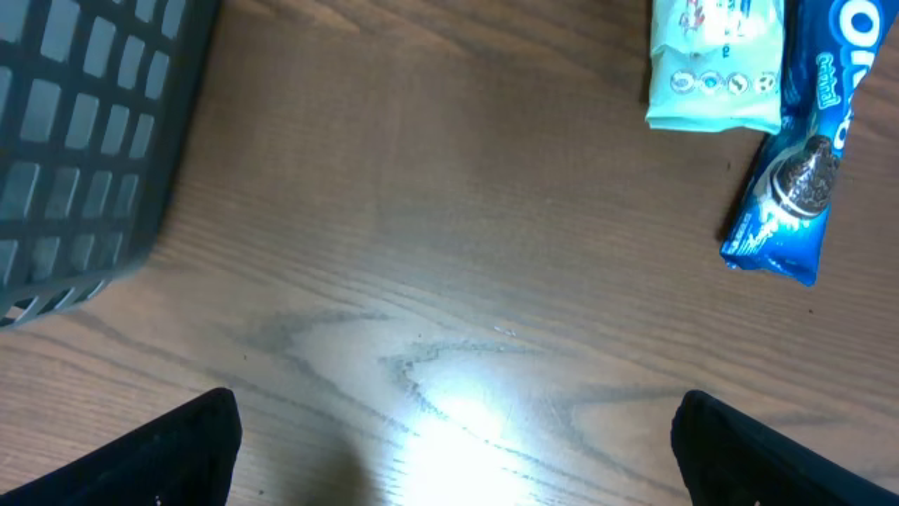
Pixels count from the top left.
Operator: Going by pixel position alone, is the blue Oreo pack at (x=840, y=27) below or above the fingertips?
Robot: Above.
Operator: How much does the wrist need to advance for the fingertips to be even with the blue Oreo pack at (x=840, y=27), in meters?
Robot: 0.202 m.
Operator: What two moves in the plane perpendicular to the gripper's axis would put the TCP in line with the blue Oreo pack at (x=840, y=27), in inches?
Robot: Right: 8.3 in, up: 2.9 in.
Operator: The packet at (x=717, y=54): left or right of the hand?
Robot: Right.
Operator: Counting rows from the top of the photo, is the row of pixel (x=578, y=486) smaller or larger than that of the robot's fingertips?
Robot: Larger.
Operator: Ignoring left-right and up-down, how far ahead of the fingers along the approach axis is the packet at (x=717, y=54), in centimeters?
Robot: 21.2 cm.
